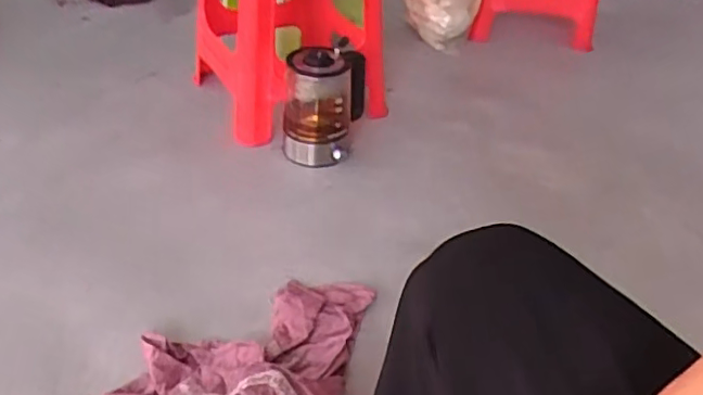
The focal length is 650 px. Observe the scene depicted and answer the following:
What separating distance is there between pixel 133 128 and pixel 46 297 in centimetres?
44.2

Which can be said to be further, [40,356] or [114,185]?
[114,185]

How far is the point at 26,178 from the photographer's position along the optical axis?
119.7 centimetres

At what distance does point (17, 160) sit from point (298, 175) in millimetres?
520

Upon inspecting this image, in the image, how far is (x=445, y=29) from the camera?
1714 millimetres

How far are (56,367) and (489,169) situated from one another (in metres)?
0.852

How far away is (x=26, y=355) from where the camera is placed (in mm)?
856

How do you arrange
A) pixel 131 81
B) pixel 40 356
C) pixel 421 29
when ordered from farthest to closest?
pixel 421 29 → pixel 131 81 → pixel 40 356

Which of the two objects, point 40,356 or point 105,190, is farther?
point 105,190

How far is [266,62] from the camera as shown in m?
1.177

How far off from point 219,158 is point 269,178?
0.111 metres

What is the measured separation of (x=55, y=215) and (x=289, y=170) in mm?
425

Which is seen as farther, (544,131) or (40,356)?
(544,131)

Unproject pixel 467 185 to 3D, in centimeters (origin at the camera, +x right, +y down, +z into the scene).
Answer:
(23.1, -2.5, 129.7)

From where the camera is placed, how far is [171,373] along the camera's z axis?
2.699ft

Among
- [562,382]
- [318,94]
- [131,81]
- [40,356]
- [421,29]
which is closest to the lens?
[562,382]

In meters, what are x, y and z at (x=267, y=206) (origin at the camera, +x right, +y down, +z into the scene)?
(-0.157, 0.017, 1.210)

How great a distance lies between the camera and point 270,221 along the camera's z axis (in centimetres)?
118.2

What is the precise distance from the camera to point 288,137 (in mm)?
1221

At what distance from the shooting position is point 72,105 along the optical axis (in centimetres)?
125.6

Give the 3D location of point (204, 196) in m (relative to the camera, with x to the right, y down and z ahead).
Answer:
(-0.278, -0.001, 1.227)

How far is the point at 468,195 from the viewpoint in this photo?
4.230 ft

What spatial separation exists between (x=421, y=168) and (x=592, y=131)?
0.411 m
